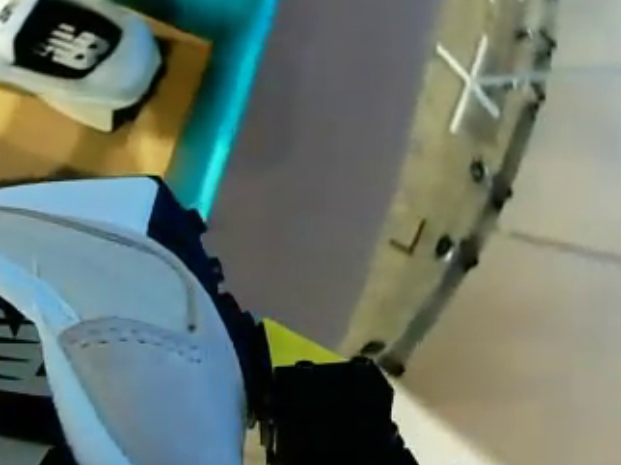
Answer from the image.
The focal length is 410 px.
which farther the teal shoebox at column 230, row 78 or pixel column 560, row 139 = pixel column 560, row 139
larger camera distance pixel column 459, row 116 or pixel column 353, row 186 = pixel column 459, row 116
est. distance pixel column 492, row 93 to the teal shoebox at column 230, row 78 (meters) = 1.64
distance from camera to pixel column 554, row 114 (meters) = 1.50
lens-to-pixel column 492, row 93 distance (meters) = 1.56
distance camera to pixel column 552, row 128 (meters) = 1.48
